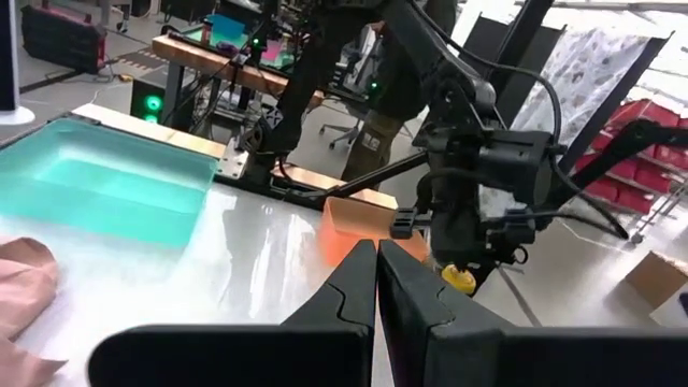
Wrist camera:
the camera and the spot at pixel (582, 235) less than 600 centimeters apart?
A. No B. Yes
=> B. Yes
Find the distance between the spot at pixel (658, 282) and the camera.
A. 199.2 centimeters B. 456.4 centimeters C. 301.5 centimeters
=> C. 301.5 centimeters
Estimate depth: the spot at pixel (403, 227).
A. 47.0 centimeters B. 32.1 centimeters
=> A. 47.0 centimeters
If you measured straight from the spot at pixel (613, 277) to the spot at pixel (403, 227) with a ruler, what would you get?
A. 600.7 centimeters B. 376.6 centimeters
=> B. 376.6 centimeters
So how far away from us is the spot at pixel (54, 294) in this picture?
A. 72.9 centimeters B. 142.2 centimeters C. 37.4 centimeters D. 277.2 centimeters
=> C. 37.4 centimeters
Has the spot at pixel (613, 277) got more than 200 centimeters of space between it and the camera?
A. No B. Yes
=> B. Yes
